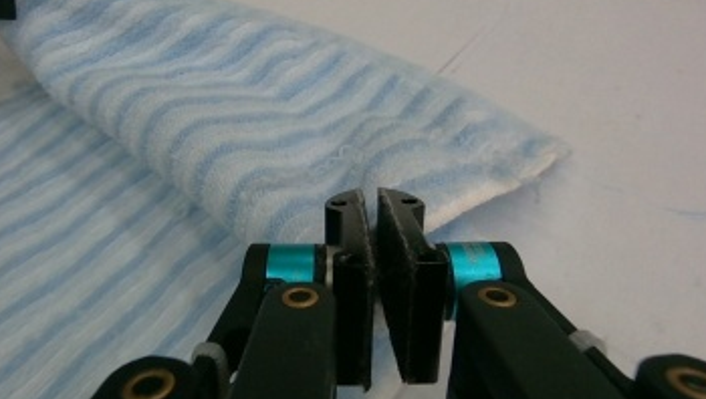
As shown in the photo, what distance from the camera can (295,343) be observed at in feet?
0.190

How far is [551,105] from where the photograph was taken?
0.656 ft

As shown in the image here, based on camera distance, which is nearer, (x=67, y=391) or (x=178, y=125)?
(x=67, y=391)

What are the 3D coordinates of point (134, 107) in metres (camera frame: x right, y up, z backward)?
(-0.093, 0.039, -0.182)

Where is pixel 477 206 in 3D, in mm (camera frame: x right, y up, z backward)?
(47, -3, -170)

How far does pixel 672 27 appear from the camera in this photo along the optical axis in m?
0.225

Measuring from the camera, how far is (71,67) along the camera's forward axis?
19.6cm

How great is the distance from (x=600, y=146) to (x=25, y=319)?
232 millimetres

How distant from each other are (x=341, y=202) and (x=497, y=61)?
158mm

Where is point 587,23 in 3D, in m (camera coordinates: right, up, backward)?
(0.119, 0.090, -0.233)

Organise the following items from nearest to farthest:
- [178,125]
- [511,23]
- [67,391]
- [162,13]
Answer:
[67,391] → [178,125] → [162,13] → [511,23]

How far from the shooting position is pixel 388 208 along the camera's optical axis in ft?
0.323

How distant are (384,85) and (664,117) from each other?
4.62 inches

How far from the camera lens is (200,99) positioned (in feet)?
0.622

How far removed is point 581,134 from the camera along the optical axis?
0.619ft

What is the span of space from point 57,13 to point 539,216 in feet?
0.764

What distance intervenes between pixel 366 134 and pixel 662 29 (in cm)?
16.0

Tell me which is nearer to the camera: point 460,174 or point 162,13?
point 460,174

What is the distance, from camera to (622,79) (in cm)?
20.6

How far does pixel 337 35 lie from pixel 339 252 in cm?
18.0

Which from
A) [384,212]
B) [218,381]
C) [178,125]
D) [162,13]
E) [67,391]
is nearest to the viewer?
[218,381]

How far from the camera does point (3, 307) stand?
15.5cm
